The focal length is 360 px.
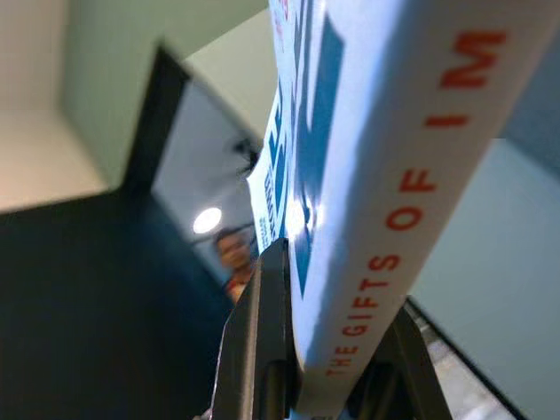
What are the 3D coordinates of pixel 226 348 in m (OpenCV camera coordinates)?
(-0.010, 0.025, 0.066)

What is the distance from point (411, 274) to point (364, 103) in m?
0.029

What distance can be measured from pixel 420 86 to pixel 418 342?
50 mm

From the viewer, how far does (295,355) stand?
0.222ft

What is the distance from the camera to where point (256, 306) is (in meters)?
0.071

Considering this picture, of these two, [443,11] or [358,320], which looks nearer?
[443,11]

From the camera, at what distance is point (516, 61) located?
0.041m

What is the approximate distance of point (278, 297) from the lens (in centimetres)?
7.3

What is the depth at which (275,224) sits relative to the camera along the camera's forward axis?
119 millimetres

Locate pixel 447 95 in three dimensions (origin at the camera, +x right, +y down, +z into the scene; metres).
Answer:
(0.020, -0.013, 0.041)

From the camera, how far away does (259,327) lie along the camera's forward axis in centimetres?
6.7

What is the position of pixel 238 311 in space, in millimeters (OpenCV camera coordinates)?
(-8, 20, 71)

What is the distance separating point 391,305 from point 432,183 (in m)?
0.024

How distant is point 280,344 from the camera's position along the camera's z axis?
65mm

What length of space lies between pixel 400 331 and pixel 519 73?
4.9cm

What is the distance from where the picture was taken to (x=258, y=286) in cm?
7.5

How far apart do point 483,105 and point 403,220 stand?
1.7cm

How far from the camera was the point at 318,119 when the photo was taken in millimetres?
55
